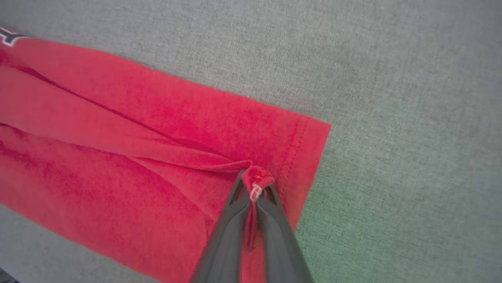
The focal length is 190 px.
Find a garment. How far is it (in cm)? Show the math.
Pixel: (131, 142)
Opposite edges: (111, 257), (168, 75)
Span in the image = √((168 - 111)² + (257 - 75)²) = 191 px
True span ≈ 12.8 cm
Depth = focal length · true span / span in the image = 190 · 12.8 / 191 = 12.7 cm
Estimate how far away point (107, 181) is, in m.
0.13
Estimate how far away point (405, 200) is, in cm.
11.0
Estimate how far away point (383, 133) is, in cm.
11.4
